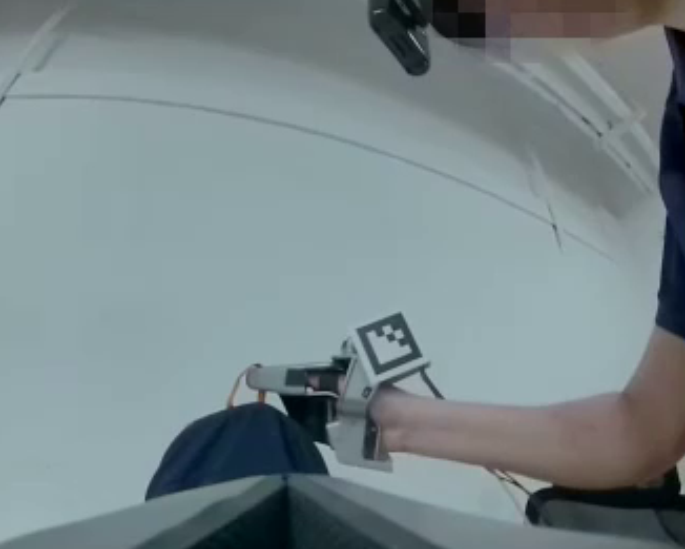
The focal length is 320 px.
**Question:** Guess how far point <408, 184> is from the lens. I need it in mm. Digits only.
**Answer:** 1188

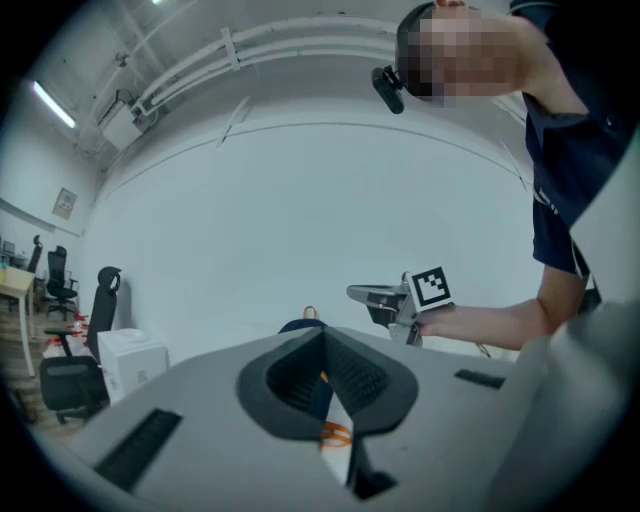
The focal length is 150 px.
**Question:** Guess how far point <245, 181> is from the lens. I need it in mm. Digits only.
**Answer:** 664

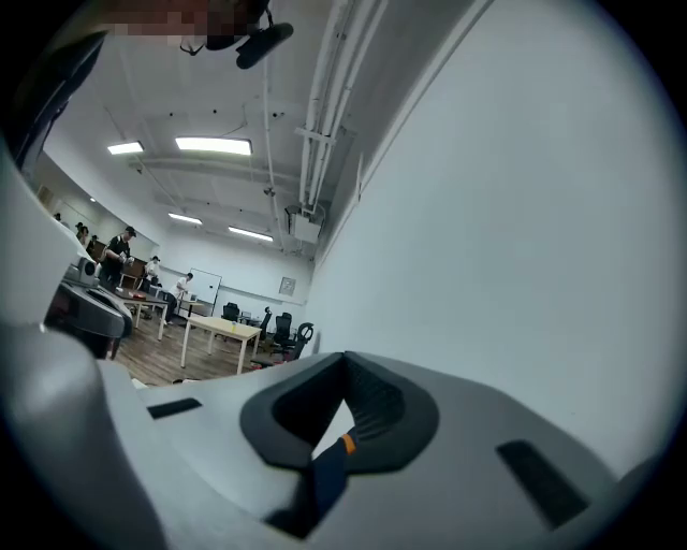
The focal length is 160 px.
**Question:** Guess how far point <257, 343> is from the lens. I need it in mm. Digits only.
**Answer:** 2754

